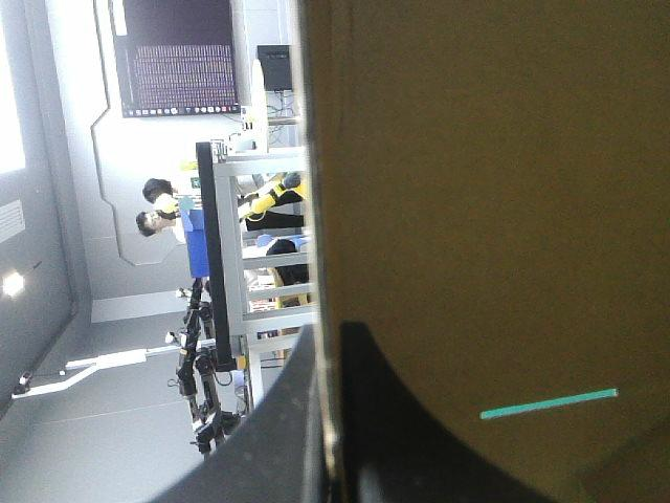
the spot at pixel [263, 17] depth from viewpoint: 429.0 cm
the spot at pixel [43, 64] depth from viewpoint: 413.7 cm
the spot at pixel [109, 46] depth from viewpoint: 422.4 cm
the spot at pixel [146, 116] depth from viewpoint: 440.8 cm
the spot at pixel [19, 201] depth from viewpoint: 388.1 cm
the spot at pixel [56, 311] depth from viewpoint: 435.4 cm
